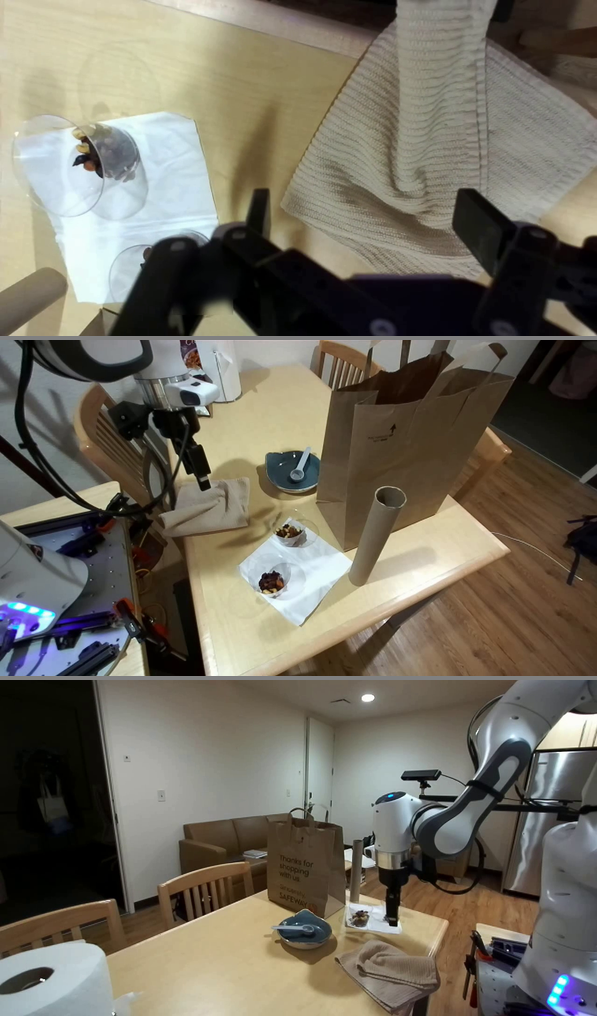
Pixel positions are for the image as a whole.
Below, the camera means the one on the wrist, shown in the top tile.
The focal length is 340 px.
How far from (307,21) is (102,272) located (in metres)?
0.355

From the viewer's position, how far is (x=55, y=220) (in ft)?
1.285

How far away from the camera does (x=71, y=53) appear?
341 millimetres

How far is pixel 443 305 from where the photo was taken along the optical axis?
0.287 ft

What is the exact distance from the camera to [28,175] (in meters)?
0.351

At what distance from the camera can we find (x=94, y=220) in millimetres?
381

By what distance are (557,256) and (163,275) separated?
0.391 ft

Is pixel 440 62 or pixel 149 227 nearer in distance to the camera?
pixel 440 62

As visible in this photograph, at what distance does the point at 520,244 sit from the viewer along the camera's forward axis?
0.360ft

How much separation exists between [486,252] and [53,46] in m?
0.413

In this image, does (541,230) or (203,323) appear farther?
(203,323)

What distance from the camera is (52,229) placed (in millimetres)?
396

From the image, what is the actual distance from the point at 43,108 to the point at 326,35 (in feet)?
1.003

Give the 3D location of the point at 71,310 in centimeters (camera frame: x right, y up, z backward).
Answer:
(-28.1, -17.4, -41.9)

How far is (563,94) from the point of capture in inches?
10.27

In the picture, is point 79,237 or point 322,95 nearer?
point 322,95

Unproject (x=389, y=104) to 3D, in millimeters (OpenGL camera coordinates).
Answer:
(68, 50, -264)

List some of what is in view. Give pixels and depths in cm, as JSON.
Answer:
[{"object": "rumpled beige-grey cloth", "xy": [434, 140], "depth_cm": 27.4}]
